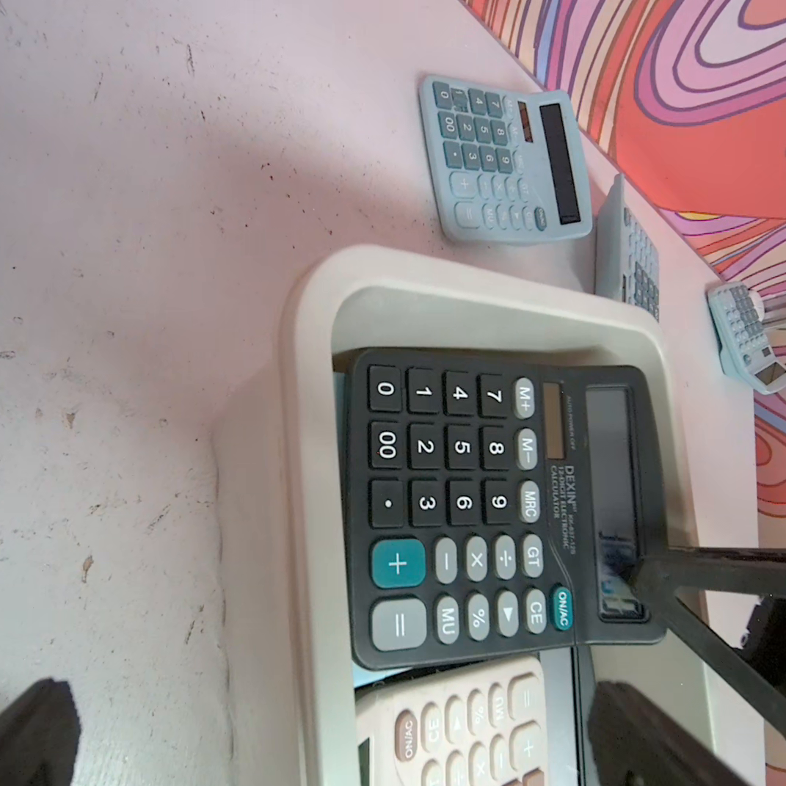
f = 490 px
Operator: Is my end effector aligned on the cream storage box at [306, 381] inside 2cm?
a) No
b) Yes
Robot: a)
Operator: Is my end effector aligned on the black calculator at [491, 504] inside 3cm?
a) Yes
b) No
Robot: b)
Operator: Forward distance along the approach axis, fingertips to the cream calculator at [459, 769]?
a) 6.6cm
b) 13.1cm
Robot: a)
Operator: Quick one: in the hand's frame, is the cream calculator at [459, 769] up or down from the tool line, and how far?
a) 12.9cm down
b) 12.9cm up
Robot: a)
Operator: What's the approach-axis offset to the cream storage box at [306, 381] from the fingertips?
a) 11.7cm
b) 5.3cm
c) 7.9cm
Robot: c)
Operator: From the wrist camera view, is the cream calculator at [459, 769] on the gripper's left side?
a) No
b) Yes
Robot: a)
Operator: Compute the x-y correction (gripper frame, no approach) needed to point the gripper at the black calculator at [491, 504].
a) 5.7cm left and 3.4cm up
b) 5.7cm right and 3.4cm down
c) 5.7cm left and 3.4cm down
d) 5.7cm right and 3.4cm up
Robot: b)
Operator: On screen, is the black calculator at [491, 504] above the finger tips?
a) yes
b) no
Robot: a)
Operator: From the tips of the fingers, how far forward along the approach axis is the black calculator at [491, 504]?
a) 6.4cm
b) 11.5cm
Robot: b)
